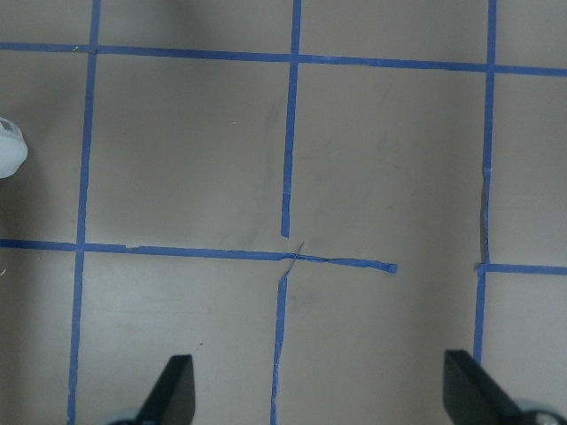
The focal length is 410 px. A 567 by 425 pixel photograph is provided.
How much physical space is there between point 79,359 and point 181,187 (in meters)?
0.24

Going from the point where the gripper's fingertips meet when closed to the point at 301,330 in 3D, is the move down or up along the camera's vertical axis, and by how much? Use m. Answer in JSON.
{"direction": "down", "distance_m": 0.083}

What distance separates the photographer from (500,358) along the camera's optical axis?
0.50 metres

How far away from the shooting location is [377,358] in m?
0.49

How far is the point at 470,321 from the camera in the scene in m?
0.50

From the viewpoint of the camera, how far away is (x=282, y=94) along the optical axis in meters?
0.49

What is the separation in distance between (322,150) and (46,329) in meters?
0.40

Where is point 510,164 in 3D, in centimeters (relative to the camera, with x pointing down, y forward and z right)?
(-6.0, 49.5, 27.2)

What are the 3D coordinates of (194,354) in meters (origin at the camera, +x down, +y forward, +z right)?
(0.169, 0.494, -0.108)

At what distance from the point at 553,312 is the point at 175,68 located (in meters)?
0.54

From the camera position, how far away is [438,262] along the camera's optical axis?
1.624ft

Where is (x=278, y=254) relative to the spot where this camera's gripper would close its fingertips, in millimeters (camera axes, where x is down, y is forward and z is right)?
(-9, 334, -19)

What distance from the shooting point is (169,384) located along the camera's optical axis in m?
0.12

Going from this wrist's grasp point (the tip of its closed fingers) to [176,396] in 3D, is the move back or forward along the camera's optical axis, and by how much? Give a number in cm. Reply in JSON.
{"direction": "back", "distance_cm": 3.6}

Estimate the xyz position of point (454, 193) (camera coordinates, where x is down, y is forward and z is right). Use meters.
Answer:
(-0.025, 0.495, 0.205)

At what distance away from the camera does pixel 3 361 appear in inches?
19.38

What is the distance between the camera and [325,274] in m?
0.49

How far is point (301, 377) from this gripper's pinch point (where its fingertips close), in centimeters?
36.3

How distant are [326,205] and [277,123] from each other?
0.377 feet

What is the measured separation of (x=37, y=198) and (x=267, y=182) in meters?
0.28

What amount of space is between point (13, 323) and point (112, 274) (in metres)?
0.13

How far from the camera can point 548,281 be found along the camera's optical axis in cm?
49.6
